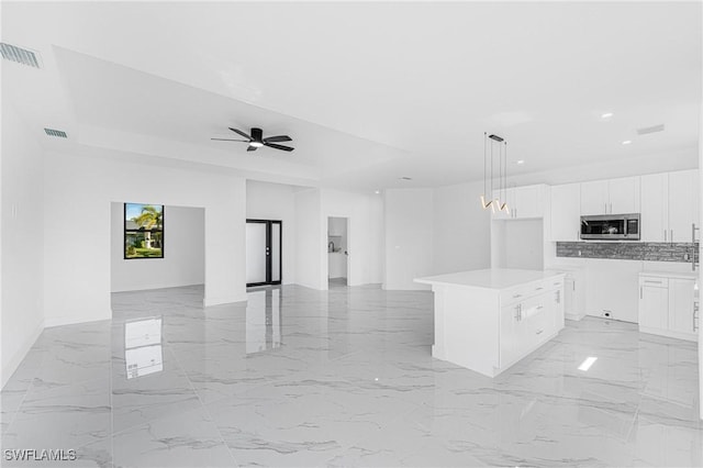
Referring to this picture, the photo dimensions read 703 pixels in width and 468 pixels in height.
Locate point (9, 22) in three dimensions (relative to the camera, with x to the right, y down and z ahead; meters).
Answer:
(-2.05, -1.27, 2.06)

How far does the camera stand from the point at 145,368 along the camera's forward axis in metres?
3.61

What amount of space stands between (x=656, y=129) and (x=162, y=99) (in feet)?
18.7

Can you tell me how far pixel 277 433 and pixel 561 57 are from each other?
11.0 feet

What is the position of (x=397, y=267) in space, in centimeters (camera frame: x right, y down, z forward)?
(115, 85, 870)

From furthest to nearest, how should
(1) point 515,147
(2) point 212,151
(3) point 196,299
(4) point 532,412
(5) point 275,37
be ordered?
(3) point 196,299, (2) point 212,151, (1) point 515,147, (4) point 532,412, (5) point 275,37

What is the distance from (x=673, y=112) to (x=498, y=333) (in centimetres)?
295

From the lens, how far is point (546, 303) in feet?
14.4

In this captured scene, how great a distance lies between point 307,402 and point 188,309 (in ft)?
14.8

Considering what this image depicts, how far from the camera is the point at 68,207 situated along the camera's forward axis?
530 cm

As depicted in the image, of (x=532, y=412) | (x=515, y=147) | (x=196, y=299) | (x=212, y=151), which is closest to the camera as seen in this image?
(x=532, y=412)

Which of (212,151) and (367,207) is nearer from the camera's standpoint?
(212,151)

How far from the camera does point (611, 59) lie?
2518mm

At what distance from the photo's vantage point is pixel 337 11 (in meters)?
1.98

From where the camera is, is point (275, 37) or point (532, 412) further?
point (532, 412)

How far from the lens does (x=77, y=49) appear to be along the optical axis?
237cm

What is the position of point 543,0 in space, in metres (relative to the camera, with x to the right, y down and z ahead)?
(1.06, -1.29, 1.91)

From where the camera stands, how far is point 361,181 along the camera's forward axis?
770 centimetres

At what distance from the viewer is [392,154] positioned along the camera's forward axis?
5.57m

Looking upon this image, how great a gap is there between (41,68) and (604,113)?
16.7 ft

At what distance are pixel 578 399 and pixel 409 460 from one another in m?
1.76

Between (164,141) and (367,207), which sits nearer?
(164,141)

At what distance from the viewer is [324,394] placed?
2992 mm
